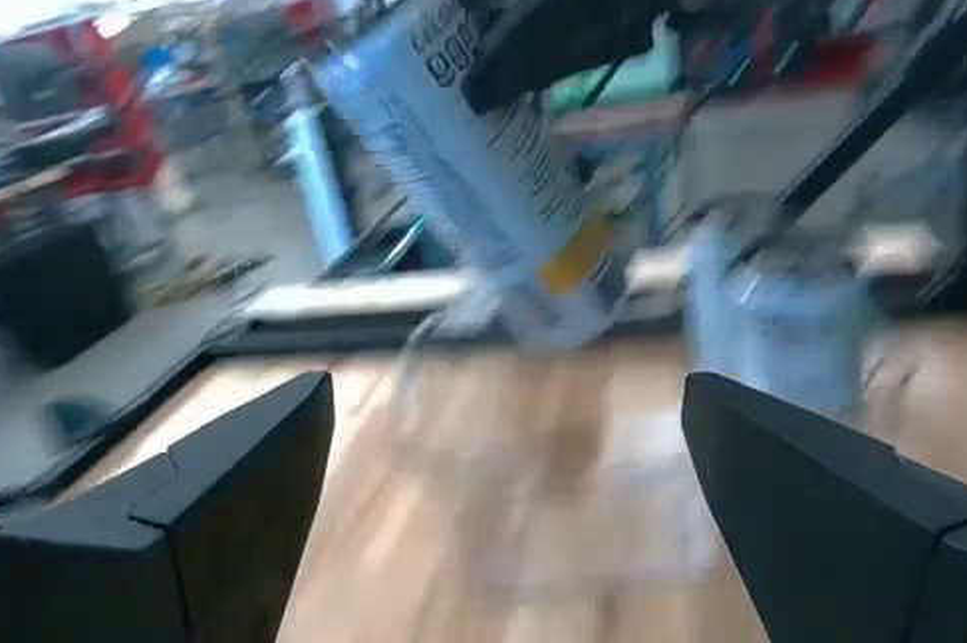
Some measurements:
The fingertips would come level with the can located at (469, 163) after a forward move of 14 cm.
